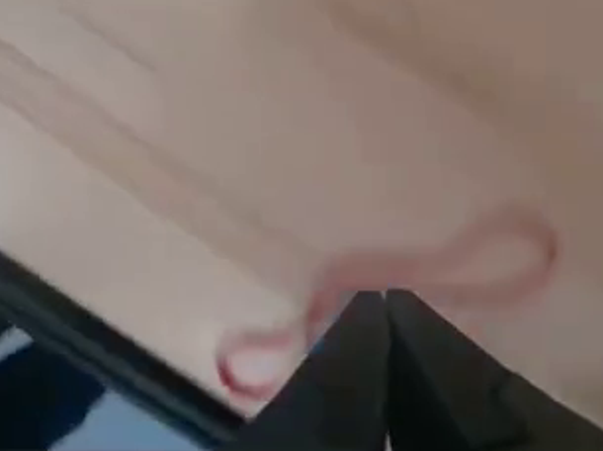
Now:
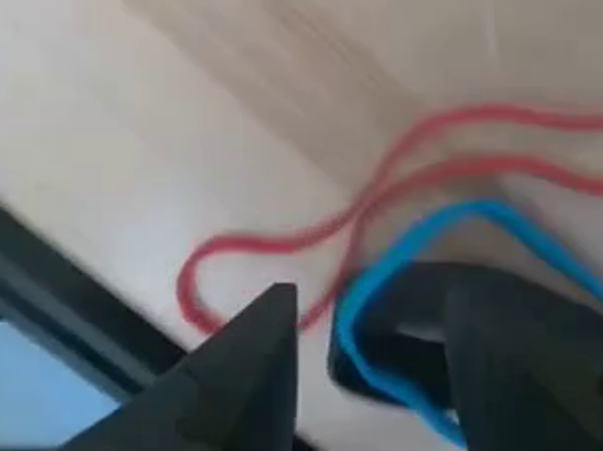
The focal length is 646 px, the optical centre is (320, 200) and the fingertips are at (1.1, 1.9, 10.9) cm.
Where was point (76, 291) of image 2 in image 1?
[154, 370]
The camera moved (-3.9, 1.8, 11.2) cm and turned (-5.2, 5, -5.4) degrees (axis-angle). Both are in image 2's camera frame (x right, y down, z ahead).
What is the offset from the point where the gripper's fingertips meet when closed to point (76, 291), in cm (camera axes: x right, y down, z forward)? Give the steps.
Match in image 1: (154, 370)
Lens distortion: small
Without the rotation = (154, 370) rotated by (5.2, -5, 5.4) degrees = (83, 293)
Shift in x = 83 - 76 = 7 px, too small to triangulate
Estimated depth: about 17.2 cm
Right of the camera = (x - centre x) * depth / focal length = (76 - 320) * 17.2 / 646 = -6.5 cm
Down from the camera = (y - centre y) * depth / focal length = (291 - 200) * 17.2 / 646 = 2.4 cm
Offset = (right, down, depth) - fingertips = (-6.5, 2.4, 17.2) - (1.1, 1.9, 10.9) = (-7.6, 0.5, 6.3) cm
Would the fingertips close on that exact spot? no
